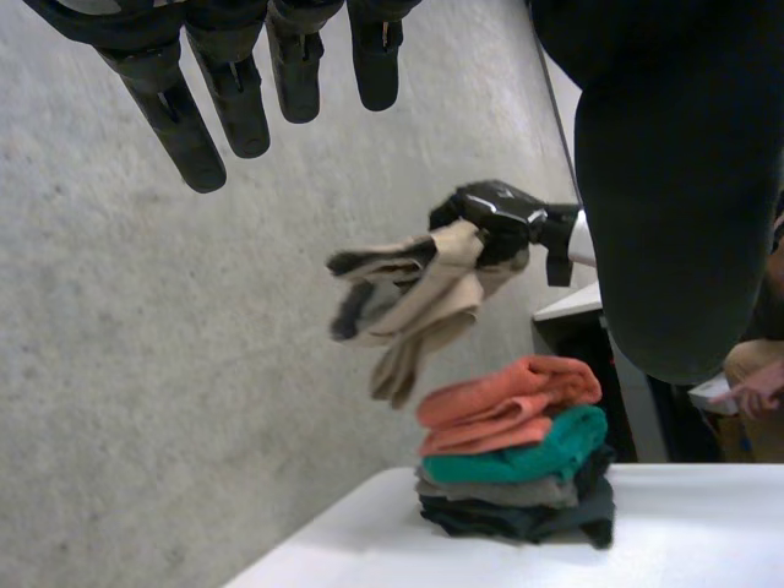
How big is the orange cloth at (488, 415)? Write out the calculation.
Real size ≈ 24.3 cm
Edge pixels: (425, 440), (594, 375)
Size in the image = √((594 - 425)² + (440 - 375)²) = 181 px
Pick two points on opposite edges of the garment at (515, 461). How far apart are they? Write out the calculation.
Real size ≈ 20.9 cm
Edge pixels: (454, 482), (605, 431)
Size in the image = √((605 - 454)² + (482 - 431)²) = 159 px
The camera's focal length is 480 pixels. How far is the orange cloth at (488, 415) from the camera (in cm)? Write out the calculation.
Distance from the camera = focal length × real size / size in the image = 480 × 24.3 / 181 = 64.4 cm
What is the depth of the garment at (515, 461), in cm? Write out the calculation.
Distance from the camera = focal length × real size / size in the image = 480 × 20.9 / 159 = 63.1 cm
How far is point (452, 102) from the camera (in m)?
1.613
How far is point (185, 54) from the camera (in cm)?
80.4
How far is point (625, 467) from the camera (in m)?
0.693
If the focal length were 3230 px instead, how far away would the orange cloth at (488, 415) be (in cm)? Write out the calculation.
Distance from the camera = focal length × real size / size in the image = 3230 × 24.3 / 181 = 433.6 cm
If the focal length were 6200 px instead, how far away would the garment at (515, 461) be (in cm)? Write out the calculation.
Distance from the camera = focal length × real size / size in the image = 6200 × 20.9 / 159 = 815.0 cm
